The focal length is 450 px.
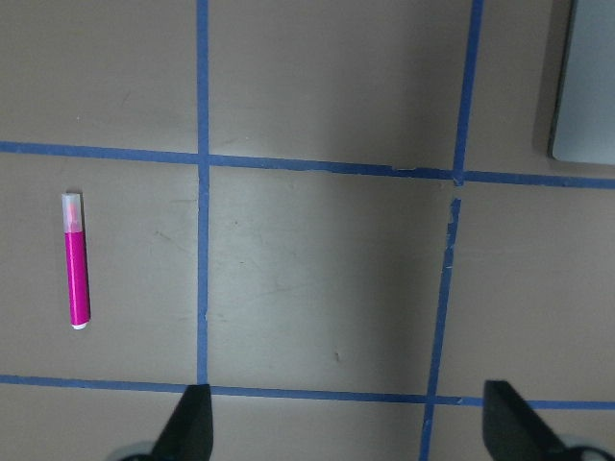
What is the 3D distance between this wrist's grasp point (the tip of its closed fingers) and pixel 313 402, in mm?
338

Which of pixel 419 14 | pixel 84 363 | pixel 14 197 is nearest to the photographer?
pixel 419 14

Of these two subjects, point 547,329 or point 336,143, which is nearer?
point 336,143

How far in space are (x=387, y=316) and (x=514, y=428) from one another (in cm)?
33.4

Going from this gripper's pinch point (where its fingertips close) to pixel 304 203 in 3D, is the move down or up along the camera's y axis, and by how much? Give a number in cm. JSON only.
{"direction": "up", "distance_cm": 8.5}

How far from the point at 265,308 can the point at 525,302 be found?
0.264m

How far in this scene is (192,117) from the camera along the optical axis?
407mm

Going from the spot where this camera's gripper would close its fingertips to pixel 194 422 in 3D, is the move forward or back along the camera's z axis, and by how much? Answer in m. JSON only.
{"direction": "back", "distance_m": 0.036}

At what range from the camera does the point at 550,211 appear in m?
0.432

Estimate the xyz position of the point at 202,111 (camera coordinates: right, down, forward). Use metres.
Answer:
(-0.098, -0.110, 0.406)

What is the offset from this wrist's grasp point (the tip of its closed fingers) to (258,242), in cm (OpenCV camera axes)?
(-6.3, -4.8, 27.4)

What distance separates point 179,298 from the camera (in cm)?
44.6

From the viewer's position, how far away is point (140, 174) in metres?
0.417

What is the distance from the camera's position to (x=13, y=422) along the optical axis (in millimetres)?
475

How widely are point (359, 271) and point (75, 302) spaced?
27.9 cm

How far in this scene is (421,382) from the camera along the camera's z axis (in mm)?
472

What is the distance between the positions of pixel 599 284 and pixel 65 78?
0.548 m

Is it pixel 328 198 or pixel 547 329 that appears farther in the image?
pixel 547 329

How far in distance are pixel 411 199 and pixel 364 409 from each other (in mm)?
231

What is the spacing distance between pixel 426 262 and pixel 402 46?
0.204 meters

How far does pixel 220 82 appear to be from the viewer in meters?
0.401

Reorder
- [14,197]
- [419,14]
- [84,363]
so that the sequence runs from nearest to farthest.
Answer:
[419,14], [14,197], [84,363]

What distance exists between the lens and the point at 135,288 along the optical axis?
0.443m

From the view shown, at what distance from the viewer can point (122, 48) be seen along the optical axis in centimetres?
39.3

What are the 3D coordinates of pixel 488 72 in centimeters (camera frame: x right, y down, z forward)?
(16.1, -14.5, 40.2)

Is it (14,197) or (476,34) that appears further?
(14,197)

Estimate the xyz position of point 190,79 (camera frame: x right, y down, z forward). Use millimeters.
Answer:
(-107, -137, 400)
